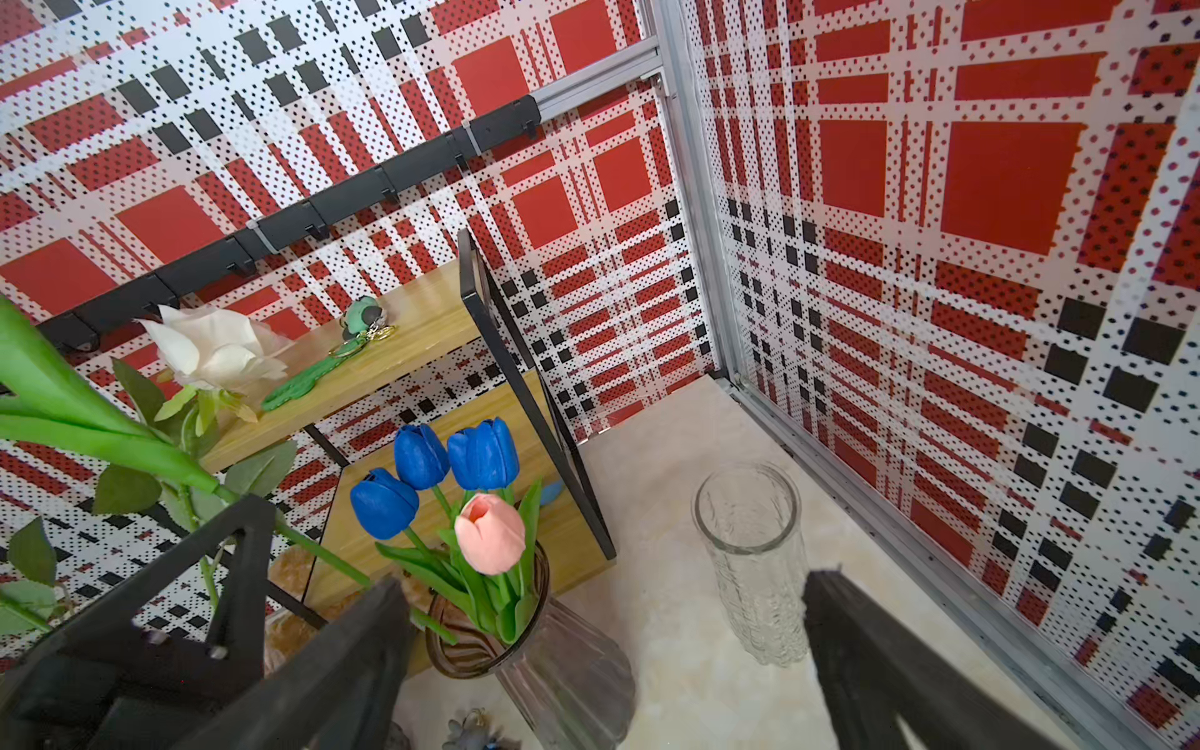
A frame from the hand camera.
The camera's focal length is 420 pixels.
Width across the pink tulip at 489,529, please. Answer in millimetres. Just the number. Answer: 38
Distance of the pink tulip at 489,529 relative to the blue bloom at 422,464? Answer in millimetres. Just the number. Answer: 106
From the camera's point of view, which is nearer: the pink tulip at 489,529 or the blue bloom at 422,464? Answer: pink tulip
